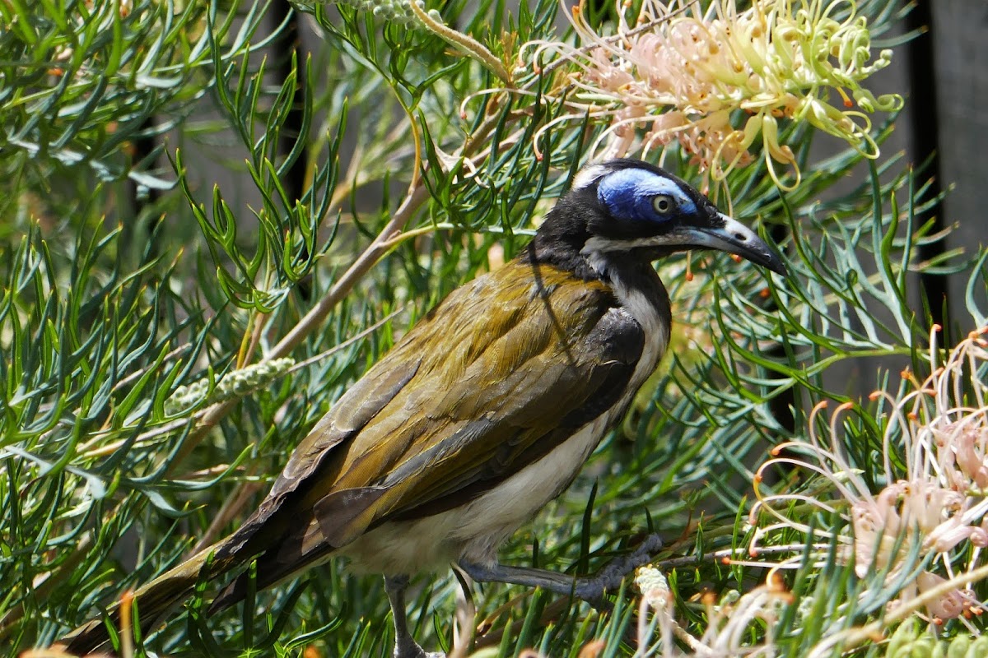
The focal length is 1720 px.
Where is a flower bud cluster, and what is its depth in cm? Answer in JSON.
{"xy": [226, 386], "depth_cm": 49.1}
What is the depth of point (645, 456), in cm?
60.1
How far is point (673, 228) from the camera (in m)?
0.573
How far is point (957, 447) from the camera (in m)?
0.452
